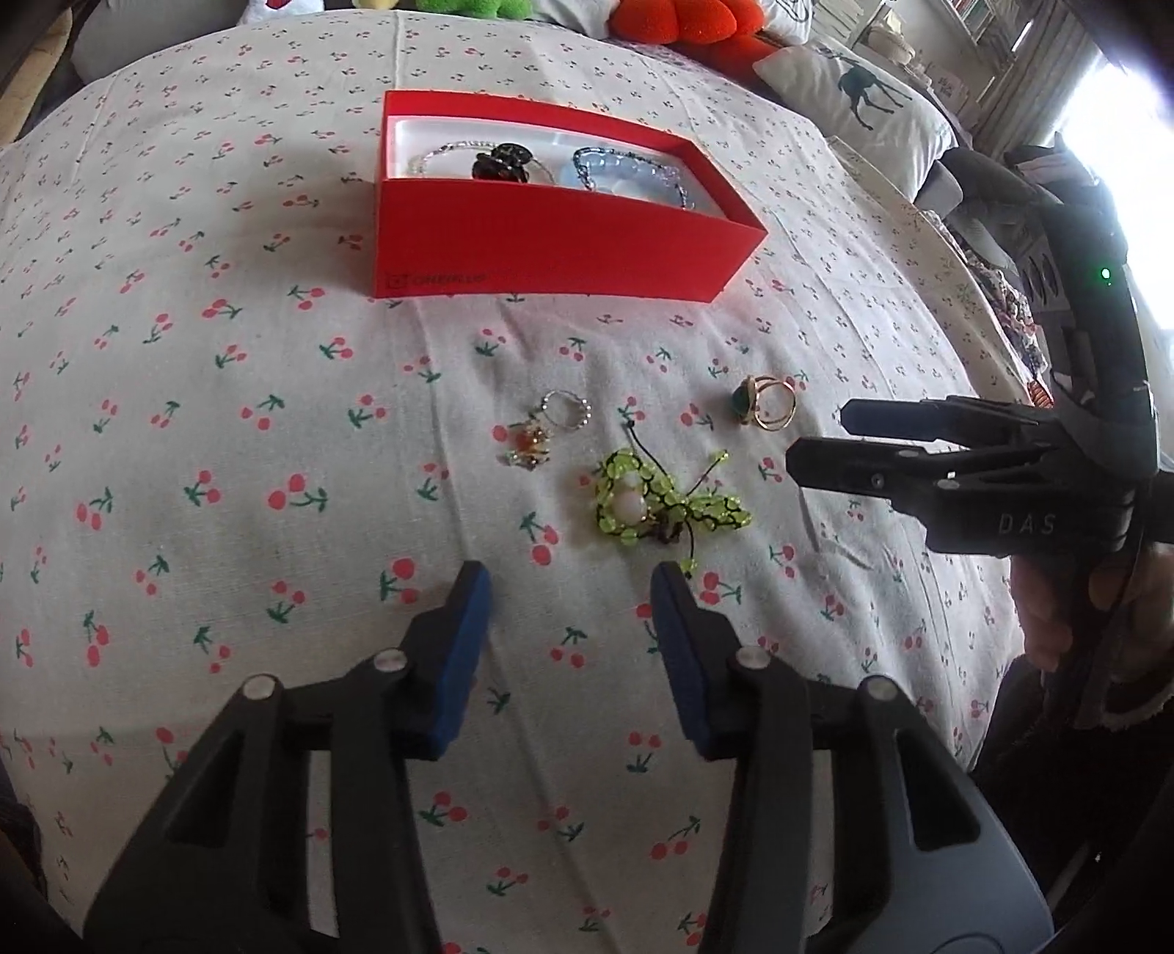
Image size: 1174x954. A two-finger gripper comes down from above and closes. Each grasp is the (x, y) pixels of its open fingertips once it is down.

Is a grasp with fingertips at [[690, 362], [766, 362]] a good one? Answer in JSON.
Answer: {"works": false, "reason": "misses"}

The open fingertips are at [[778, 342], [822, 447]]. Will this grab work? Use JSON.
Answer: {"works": false, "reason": "misses"}

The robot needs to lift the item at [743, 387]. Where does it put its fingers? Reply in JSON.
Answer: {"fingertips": [[725, 403], [773, 407]]}

